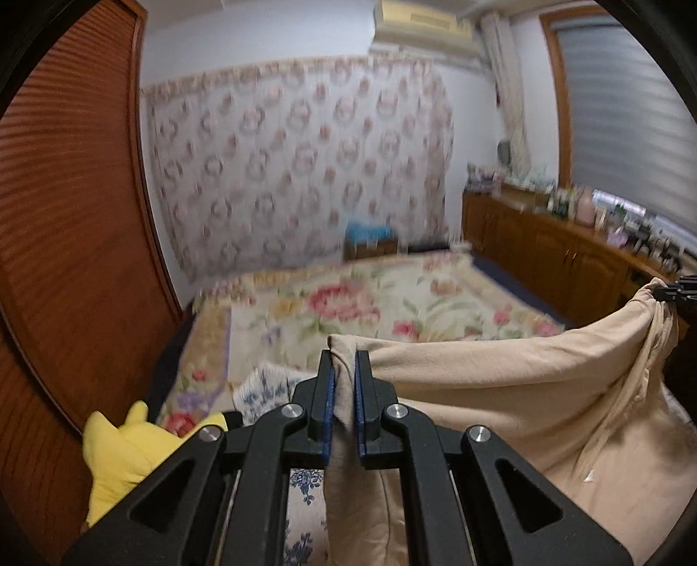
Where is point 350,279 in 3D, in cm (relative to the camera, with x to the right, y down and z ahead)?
(1.6, -4.4, 122.0)

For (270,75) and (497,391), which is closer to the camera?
(497,391)

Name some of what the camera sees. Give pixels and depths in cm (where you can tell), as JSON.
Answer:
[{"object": "yellow plush toy", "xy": [126, 453]}, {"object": "bed", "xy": [349, 305], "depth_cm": 102.7}]

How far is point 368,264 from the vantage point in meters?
1.344

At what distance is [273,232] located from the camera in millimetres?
1825

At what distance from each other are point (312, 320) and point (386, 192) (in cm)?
130.7

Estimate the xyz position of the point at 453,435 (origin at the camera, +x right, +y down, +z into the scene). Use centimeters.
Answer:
(3.2, 4.4, 6.8)

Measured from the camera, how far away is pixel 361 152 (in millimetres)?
1722

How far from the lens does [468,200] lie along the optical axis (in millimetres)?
1982

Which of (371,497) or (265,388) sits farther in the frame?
(265,388)

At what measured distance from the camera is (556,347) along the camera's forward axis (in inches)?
5.38

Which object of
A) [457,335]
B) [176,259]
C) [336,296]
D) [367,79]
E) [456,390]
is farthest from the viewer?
[176,259]

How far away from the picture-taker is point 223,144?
147.1 cm

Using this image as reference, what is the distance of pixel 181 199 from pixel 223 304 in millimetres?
1093

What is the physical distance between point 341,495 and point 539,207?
187.5 centimetres

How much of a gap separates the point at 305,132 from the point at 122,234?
4.511 feet

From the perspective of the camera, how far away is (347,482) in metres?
0.090

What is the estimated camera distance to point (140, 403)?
1.521 ft
